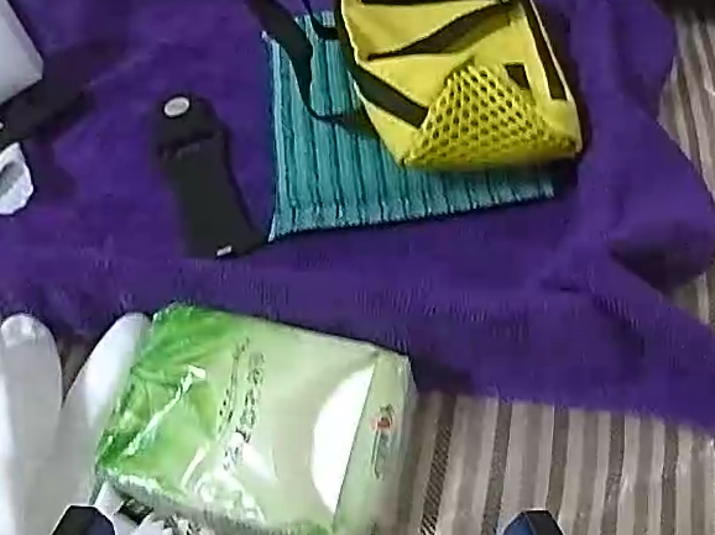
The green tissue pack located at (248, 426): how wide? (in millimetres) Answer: 55 mm.
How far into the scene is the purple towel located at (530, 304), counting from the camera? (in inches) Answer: 7 in.
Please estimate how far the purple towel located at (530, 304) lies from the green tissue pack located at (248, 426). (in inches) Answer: 3 in.
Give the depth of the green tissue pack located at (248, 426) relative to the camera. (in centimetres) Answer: 19 cm.
